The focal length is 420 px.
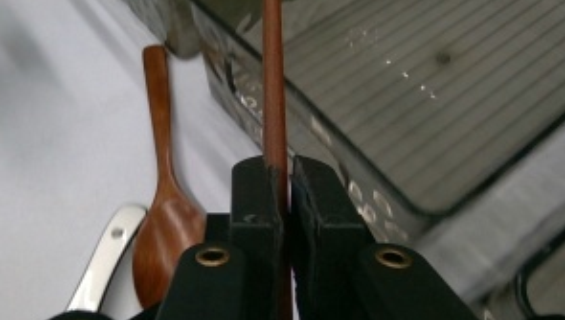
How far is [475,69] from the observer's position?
0.27 meters

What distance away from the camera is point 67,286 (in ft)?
0.65

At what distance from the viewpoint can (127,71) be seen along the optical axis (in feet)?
0.88

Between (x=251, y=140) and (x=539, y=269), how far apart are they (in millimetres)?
152

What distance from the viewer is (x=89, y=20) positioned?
0.961 ft

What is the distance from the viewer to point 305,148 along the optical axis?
0.614ft

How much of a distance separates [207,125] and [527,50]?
0.665ft

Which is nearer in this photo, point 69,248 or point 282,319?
point 282,319

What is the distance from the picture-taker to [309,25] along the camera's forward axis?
0.28m

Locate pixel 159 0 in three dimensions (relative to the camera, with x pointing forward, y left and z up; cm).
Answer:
(23.2, 7.0, 9.1)

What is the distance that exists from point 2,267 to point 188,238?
0.339 feet

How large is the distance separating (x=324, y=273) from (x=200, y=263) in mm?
22

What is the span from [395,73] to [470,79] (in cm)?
4.3

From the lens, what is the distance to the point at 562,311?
0.20 meters

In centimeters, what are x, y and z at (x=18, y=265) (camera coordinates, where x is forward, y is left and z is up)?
(20.3, 13.8, -5.5)

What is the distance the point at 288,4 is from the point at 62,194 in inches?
6.87

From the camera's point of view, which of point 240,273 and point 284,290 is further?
point 284,290

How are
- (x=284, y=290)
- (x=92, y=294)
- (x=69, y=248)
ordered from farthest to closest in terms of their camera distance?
(x=69, y=248), (x=92, y=294), (x=284, y=290)

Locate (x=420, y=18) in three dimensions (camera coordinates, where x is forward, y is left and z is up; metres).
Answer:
(0.289, -0.091, 0.095)

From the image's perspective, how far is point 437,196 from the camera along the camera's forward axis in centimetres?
22.4

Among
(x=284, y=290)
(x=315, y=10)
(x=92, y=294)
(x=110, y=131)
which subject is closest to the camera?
(x=284, y=290)

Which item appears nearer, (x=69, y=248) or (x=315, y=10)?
(x=69, y=248)

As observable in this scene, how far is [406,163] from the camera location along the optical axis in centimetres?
23.3
